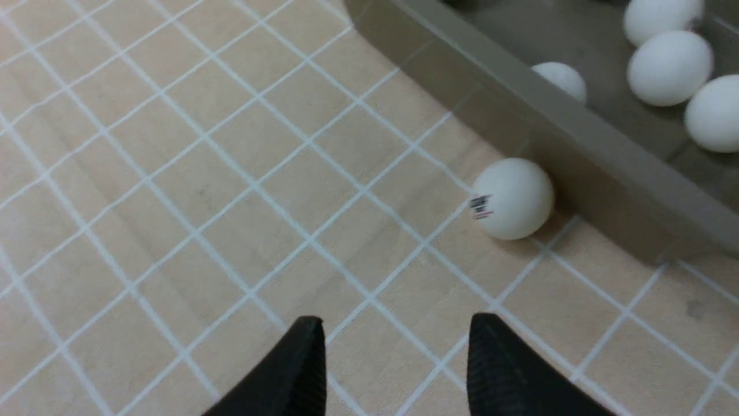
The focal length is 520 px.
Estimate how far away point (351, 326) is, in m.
0.26
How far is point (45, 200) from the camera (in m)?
0.30
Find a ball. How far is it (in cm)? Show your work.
Pixel: (511, 204)
Edges: (483, 227), (541, 169)
Size in pixels = sqrt((541 - 483)**2 + (227 - 169)**2) = 82 px
Physical size ~ 3.9 cm
Depth = focal length * physical size / size in pixels = 520 * 3.9 / 82 = 24.7 cm
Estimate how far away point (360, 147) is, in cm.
30.6
